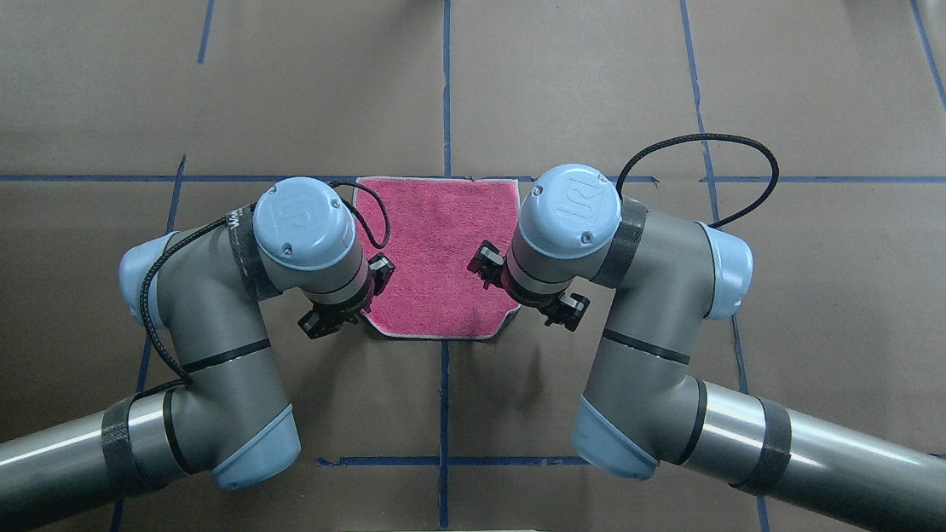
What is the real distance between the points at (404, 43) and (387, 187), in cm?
26.8
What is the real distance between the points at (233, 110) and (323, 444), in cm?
53.1
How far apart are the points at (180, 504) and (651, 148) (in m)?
0.811
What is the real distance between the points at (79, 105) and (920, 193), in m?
1.298
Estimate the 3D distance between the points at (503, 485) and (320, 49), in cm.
72.6
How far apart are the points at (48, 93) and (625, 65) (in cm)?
92.2
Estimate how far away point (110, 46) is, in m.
0.978
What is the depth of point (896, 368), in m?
0.802
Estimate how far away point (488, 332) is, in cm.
81.4
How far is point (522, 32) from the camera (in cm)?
99.2
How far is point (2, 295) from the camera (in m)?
0.824
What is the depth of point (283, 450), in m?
0.500
